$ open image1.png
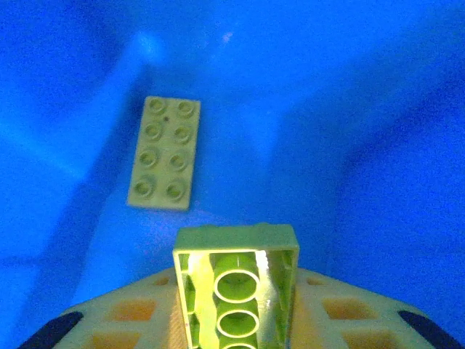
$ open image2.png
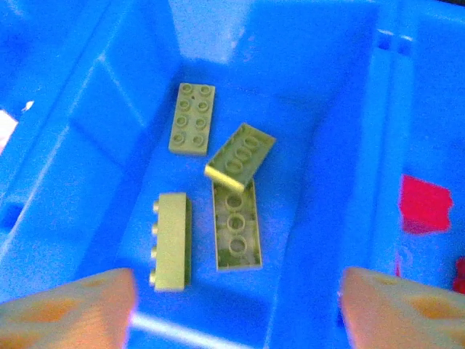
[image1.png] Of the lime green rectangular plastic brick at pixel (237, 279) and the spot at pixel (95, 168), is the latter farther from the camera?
Yes
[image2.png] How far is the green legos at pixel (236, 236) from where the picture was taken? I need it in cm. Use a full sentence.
From the lens, the green legos at pixel (236, 236) is about 20.9 centimeters away.
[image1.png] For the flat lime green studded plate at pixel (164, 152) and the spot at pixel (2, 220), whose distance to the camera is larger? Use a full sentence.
Of the flat lime green studded plate at pixel (164, 152) and the spot at pixel (2, 220), the one sitting further away is the flat lime green studded plate at pixel (164, 152).
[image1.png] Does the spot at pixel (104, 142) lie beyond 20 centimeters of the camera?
No
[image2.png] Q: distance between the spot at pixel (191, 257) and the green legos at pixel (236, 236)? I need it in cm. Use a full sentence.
The straight-line distance between the spot at pixel (191, 257) and the green legos at pixel (236, 236) is 3.8 centimeters.
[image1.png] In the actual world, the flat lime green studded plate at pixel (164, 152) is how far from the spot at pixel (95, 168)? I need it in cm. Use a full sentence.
The real-world distance between the flat lime green studded plate at pixel (164, 152) and the spot at pixel (95, 168) is approximately 3.7 centimeters.
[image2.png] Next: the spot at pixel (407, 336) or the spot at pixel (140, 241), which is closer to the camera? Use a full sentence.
When the spot at pixel (407, 336) and the spot at pixel (140, 241) are compared by distance to the camera, the closer is the spot at pixel (407, 336).
